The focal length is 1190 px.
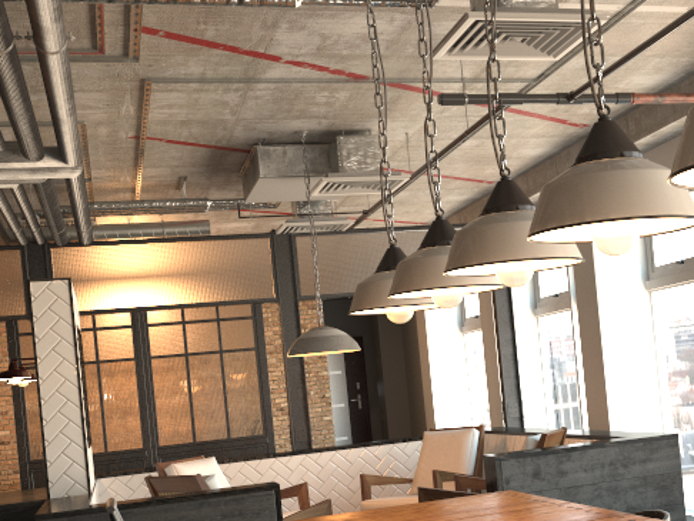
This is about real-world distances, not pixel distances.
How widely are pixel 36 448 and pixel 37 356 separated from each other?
414 cm

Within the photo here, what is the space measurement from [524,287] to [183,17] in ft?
22.1

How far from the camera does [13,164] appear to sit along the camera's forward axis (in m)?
7.18

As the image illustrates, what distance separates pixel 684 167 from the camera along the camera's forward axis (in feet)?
5.47

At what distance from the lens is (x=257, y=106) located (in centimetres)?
779

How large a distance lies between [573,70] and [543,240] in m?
5.02

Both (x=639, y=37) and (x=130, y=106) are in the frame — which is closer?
(x=639, y=37)

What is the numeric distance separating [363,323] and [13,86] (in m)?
13.1

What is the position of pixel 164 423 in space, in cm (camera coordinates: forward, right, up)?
(1157, -163, -153)

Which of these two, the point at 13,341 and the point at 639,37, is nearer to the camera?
the point at 639,37

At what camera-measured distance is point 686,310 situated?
8752mm

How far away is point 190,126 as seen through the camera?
27.0ft

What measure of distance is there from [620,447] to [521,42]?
2736 millimetres

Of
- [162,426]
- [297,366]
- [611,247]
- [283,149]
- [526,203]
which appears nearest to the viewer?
[611,247]

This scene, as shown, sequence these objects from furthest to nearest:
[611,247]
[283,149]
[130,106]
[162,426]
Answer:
[162,426] → [283,149] → [130,106] → [611,247]

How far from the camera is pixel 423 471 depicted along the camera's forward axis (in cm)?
939

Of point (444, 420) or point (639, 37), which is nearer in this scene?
point (639, 37)

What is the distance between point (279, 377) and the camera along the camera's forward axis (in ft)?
50.9

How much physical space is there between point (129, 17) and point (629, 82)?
325 centimetres

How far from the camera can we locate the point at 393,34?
6.38m

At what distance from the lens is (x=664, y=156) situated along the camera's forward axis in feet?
28.2

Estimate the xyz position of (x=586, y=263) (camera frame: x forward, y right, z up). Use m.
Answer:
(9.42, 1.91, -0.01)

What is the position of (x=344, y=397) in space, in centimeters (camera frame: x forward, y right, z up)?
(1818, 0, -206)
